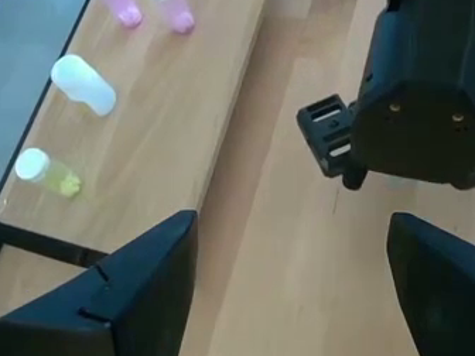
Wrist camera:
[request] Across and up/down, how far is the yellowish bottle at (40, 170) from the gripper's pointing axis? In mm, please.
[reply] Shift 182 mm to the left and 79 mm down.
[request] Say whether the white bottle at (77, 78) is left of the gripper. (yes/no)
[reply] Yes
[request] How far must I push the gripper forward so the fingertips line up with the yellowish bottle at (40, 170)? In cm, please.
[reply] 24.3 cm along the approach axis.
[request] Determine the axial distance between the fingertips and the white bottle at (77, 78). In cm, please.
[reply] I'd say 29.7 cm.
